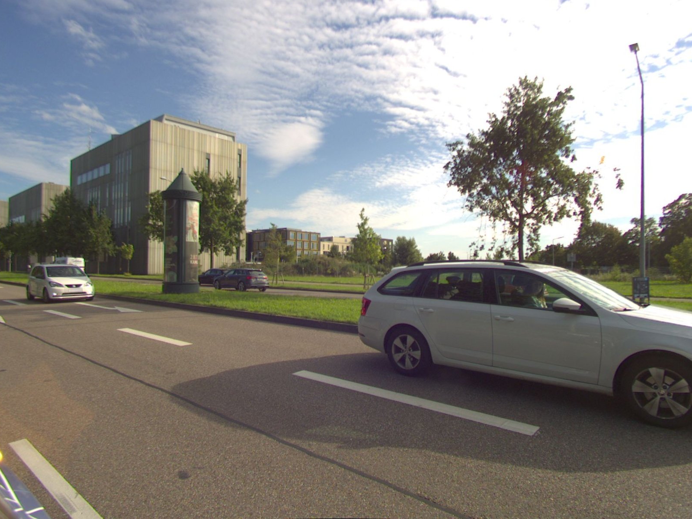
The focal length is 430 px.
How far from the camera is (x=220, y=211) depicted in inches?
1622

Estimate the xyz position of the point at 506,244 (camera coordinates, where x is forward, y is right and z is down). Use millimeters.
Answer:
(24319, 8985, -836)

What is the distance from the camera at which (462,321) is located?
4974 millimetres

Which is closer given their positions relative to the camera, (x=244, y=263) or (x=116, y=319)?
(x=116, y=319)

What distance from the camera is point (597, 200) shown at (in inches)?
854

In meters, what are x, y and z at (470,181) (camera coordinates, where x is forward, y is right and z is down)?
(24.53, 7.07, -4.28)

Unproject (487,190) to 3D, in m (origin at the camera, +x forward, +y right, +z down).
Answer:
(23.88, 7.81, -3.70)

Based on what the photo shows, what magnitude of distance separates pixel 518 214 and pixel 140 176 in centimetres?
6347

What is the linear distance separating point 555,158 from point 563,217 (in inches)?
166

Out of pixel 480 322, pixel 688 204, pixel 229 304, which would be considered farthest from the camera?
pixel 688 204

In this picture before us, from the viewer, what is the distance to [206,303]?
1381 centimetres

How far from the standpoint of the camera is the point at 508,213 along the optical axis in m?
22.8

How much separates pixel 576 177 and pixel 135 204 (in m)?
67.0

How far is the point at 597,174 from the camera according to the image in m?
21.9

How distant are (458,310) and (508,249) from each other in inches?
813

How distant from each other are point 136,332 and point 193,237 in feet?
31.3

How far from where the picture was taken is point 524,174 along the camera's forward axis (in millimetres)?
21600

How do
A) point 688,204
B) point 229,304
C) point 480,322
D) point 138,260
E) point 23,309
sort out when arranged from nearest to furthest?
point 480,322
point 229,304
point 23,309
point 138,260
point 688,204

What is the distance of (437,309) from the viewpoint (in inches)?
207

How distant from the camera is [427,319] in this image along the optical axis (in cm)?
530

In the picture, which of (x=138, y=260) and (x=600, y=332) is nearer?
(x=600, y=332)

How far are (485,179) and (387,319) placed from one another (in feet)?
68.1

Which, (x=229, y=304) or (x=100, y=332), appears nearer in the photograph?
(x=100, y=332)
